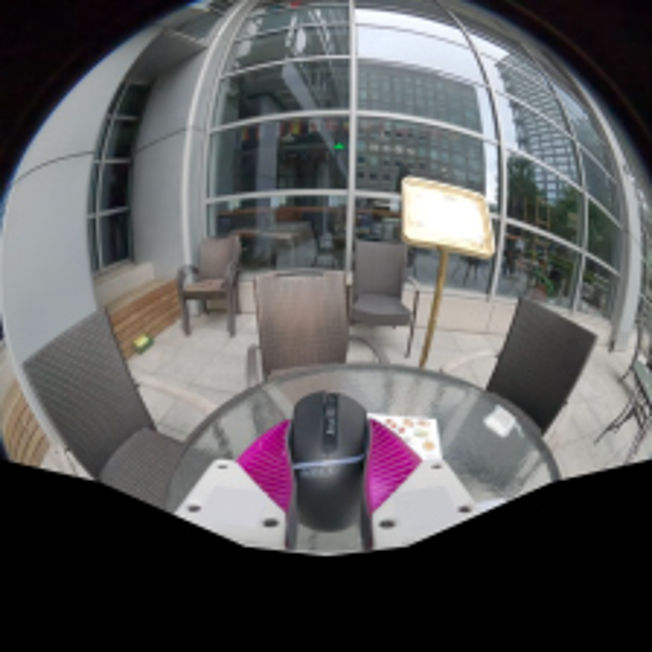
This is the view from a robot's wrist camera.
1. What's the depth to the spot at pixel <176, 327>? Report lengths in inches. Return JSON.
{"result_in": 103.7}
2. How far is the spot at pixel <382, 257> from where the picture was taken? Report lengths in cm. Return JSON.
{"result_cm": 235.6}
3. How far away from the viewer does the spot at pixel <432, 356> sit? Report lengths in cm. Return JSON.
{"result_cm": 222.1}
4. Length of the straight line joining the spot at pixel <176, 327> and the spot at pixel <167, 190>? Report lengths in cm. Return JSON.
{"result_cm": 168.7}
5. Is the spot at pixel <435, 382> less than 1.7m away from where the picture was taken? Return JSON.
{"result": true}
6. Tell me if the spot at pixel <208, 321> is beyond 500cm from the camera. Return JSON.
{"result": false}
